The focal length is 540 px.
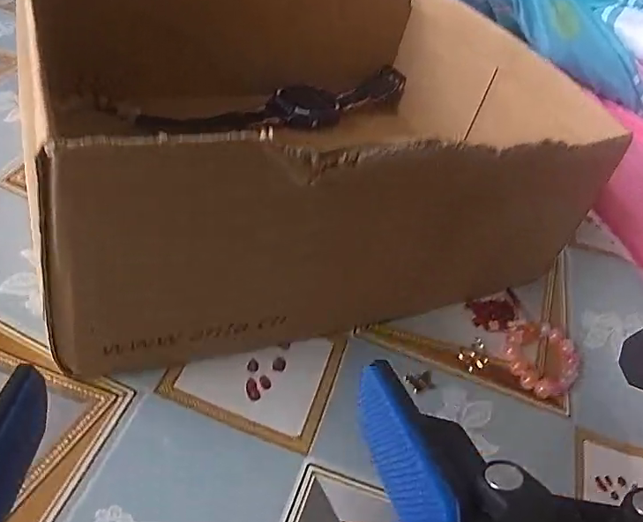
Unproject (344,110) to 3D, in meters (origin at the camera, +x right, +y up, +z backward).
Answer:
(0.020, 0.115, -0.410)

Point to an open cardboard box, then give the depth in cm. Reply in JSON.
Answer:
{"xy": [287, 239], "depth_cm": 18.4}

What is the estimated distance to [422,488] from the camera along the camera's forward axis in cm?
8.6

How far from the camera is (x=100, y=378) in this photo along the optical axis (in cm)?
20.1

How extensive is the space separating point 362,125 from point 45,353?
29.2 centimetres

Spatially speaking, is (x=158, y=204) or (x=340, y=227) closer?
(x=158, y=204)

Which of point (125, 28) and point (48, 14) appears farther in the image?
point (125, 28)

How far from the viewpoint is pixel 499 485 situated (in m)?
0.08

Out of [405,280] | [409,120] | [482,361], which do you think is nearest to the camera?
[405,280]

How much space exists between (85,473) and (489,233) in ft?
0.67

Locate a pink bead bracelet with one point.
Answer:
(543, 357)

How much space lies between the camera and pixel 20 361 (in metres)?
0.19

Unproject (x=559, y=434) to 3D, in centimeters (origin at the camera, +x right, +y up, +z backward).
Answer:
(13.0, -9.0, -25.8)

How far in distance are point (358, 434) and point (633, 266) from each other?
26.5cm

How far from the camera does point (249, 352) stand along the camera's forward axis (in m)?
0.23

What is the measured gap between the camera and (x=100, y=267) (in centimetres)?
15.4

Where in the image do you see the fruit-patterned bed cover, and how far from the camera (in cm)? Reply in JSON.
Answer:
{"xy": [112, 503], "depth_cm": 16.8}

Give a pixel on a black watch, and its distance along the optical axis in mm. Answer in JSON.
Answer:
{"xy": [294, 108], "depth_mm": 368}

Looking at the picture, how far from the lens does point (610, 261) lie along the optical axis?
35.6 cm

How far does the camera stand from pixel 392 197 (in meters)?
0.19
